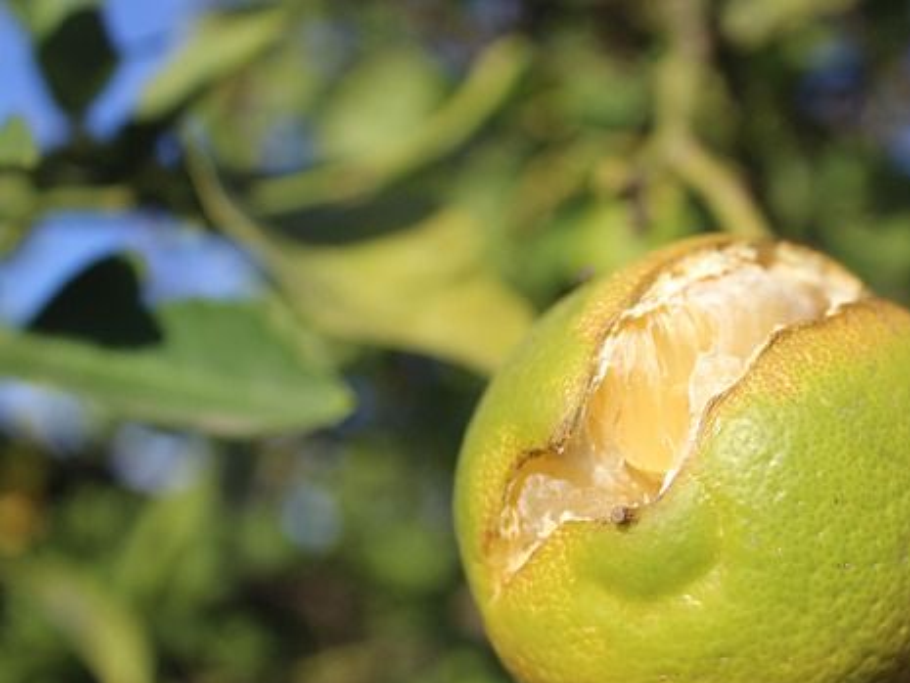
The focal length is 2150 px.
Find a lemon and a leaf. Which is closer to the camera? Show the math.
Lemon: pixel (725, 509), depth ≈ 25.2 cm
Leaf: pixel (388, 280), depth ≈ 37.0 cm
Depths: 25.2 < 37.0
Answer: lemon
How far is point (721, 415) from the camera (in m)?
0.253
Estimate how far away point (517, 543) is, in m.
0.264
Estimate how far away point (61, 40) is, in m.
0.331
